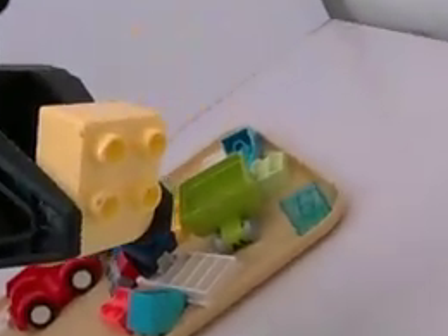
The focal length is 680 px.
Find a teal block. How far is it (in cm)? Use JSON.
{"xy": [305, 209], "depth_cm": 52.1}
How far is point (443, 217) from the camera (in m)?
0.455
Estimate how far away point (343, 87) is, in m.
0.708
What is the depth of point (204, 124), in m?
0.837
